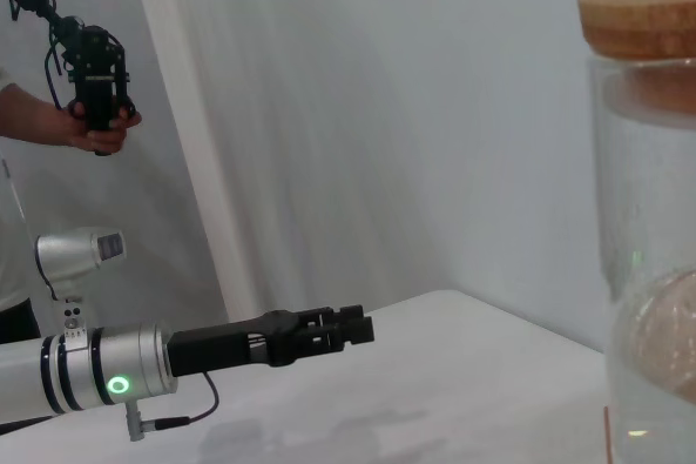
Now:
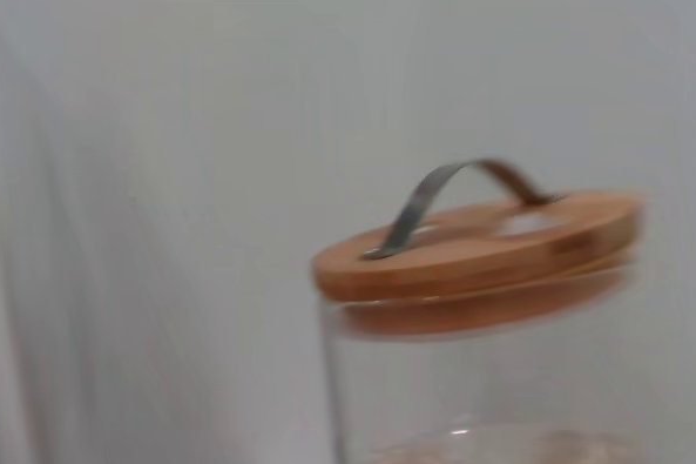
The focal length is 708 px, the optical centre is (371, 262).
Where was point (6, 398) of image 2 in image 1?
[209, 187]
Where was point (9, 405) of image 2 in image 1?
[213, 194]
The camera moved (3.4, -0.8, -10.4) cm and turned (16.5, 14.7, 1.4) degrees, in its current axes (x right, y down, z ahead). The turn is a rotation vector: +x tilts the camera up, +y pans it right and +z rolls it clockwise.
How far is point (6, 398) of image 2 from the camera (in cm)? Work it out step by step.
In image 1: (209, 187)
Lens distortion: small
Without the rotation = (209, 187) rotated by (-16.5, -14.7, -1.4) degrees = (-3, 404)
Disparity in x = -3 − 6 = -9 px, too small to triangulate
Depth ≈ 121.6 cm
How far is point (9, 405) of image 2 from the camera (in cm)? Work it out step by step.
In image 1: (213, 194)
Lens distortion: small
Without the rotation = (213, 194) rotated by (-16.5, -14.7, -1.4) degrees = (1, 411)
Disparity in x = 1 − 9 = -8 px, too small to triangulate
Depth ≈ 121.7 cm
